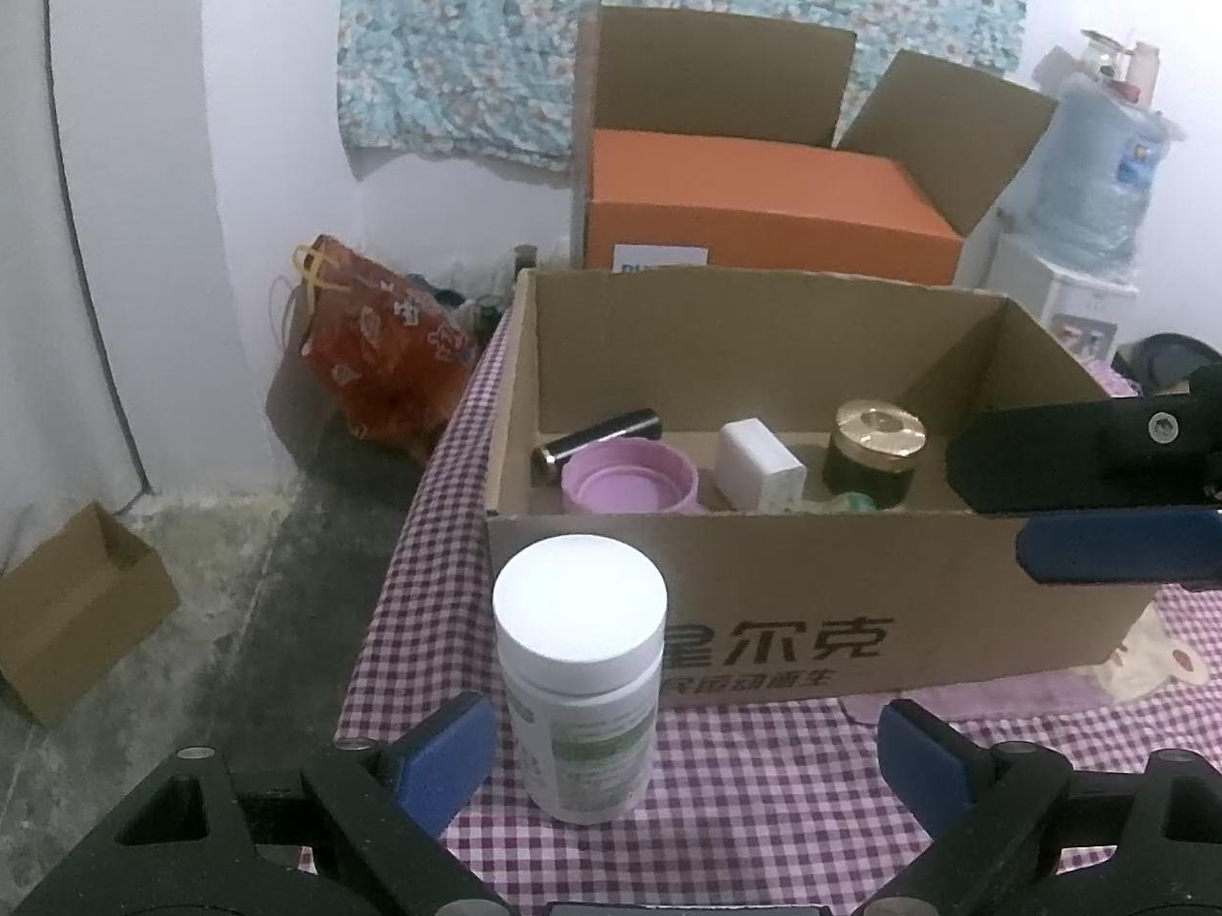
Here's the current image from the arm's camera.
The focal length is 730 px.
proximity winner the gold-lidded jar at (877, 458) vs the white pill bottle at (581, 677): The white pill bottle
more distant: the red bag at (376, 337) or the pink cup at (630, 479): The red bag
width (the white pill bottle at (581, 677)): 47 millimetres
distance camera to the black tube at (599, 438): 402 millimetres
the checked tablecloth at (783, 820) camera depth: 266 millimetres
